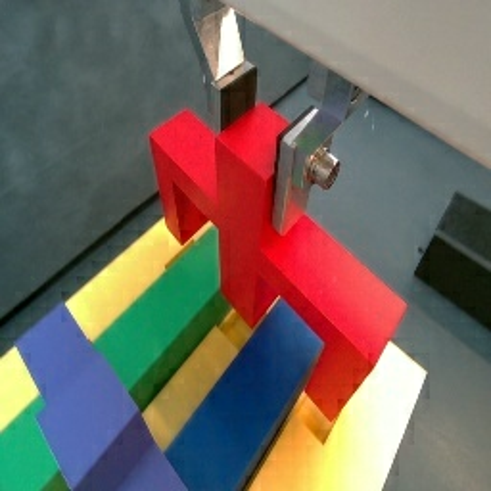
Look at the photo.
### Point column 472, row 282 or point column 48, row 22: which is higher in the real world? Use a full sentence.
Of point column 472, row 282 and point column 48, row 22, point column 48, row 22 is higher.

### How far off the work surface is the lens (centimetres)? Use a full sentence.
The camera is 25 centimetres above the work surface.

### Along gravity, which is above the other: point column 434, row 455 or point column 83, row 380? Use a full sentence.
The one that's higher is point column 83, row 380.

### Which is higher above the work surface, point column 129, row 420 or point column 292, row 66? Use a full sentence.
Of point column 129, row 420 and point column 292, row 66, point column 129, row 420 is higher.

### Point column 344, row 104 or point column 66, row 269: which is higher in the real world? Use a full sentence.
Of point column 344, row 104 and point column 66, row 269, point column 344, row 104 is higher.

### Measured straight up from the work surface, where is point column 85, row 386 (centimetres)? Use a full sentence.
Relative to the work surface, the height of point column 85, row 386 is 13 centimetres.

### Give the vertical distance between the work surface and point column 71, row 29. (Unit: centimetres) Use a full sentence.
Measured up from the work surface, point column 71, row 29 is at 13 centimetres.

